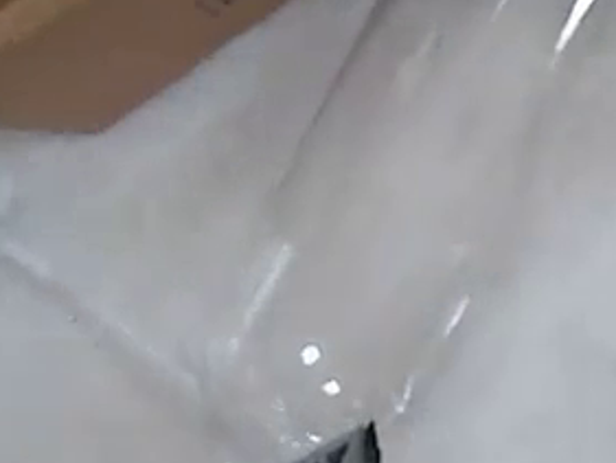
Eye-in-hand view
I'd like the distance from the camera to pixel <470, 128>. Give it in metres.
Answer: 0.159m
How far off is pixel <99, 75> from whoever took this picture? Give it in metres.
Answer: 0.148m
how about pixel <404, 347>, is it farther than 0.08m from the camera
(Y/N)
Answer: Y
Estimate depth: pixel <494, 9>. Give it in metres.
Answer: 0.156m
